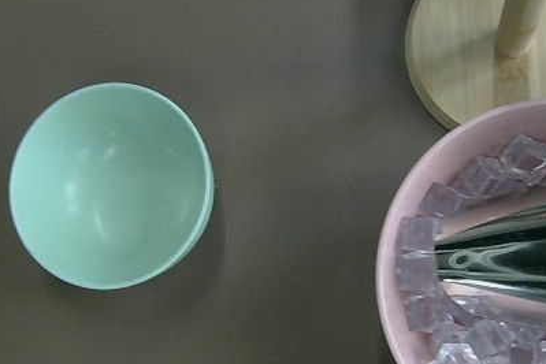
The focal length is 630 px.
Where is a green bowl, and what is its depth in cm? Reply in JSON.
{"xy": [112, 185], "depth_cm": 45.8}
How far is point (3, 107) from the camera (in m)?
0.48
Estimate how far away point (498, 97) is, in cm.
43.7
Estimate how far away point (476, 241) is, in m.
0.35
